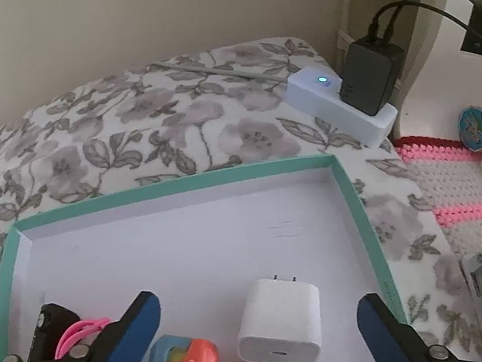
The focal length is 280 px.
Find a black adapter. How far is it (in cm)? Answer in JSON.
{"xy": [372, 74], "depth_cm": 19.6}
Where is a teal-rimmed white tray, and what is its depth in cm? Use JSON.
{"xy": [171, 189], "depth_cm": 19.8}
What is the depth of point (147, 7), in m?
0.314
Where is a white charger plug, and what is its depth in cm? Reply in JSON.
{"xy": [280, 323], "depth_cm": 13.0}
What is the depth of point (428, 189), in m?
0.234
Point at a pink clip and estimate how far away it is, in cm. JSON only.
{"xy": [79, 332], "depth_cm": 14.0}
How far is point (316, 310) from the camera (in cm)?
14.0
